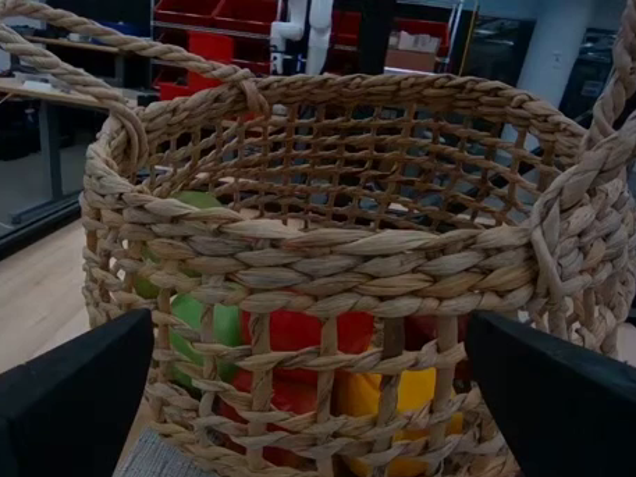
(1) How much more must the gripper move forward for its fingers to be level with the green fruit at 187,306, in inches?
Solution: approx. 2.8in
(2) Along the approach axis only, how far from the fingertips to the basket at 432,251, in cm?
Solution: approx. 4.4cm
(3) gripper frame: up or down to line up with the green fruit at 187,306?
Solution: down
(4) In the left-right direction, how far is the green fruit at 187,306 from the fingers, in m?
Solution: left 0.048m
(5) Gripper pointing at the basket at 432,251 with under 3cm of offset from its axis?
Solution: no
